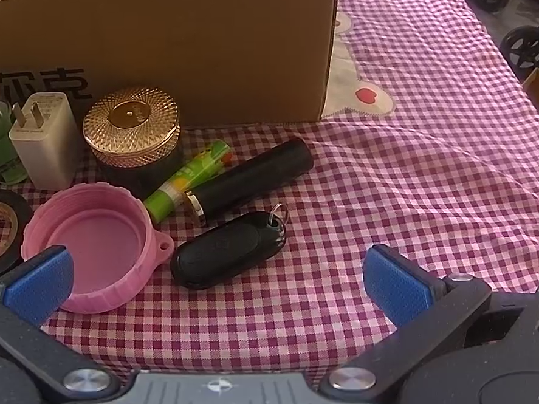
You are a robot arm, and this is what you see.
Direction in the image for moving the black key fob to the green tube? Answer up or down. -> Up.
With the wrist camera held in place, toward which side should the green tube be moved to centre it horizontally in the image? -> Right.
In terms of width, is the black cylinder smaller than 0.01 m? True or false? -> False.
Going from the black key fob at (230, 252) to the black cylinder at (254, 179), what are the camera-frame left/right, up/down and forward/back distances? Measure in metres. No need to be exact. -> 0.01 m to the right, 0.03 m up and 0.03 m forward.
